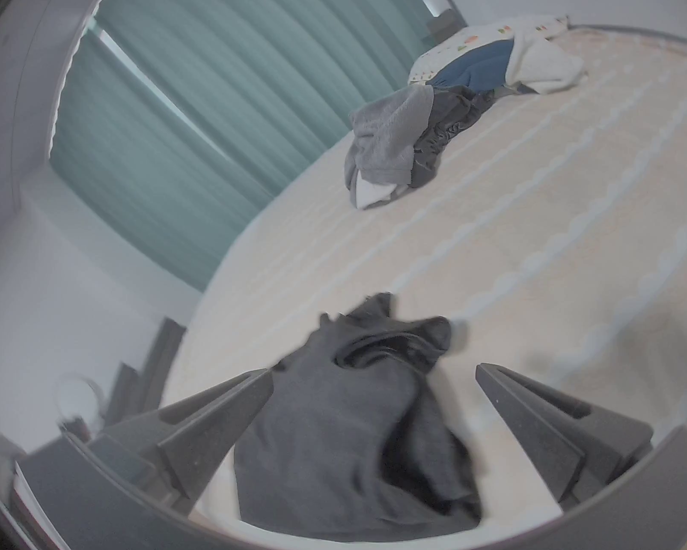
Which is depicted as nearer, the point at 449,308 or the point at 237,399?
the point at 237,399

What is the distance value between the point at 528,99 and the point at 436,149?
7.83 inches

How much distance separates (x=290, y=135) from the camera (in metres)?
1.358

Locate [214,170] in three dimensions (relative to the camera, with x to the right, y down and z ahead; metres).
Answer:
(-1.019, -0.785, 1.503)

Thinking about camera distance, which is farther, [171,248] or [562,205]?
[171,248]

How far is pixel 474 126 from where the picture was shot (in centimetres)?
30.0

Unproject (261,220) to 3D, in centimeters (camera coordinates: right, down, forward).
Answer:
(-46.5, -29.9, 120.4)

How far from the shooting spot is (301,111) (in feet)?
4.084

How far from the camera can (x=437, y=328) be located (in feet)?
0.518

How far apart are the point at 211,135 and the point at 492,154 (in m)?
1.791

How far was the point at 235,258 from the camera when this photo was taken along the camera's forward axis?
1.090m

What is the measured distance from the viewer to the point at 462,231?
211 millimetres

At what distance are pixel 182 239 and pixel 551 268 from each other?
254.7cm

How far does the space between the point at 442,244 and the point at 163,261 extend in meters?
2.840

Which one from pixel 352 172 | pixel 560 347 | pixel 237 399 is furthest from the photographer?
pixel 352 172

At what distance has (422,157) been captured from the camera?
29.5cm

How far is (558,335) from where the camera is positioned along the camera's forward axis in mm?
105

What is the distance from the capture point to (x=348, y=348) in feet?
0.612

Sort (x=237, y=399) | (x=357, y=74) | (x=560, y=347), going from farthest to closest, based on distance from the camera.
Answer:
(x=357, y=74) → (x=560, y=347) → (x=237, y=399)

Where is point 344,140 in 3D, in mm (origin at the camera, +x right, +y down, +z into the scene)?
(-5, -671, 1004)

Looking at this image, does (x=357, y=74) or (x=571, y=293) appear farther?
(x=357, y=74)

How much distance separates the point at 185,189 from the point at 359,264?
1995mm

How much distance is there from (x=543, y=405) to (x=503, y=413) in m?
0.021
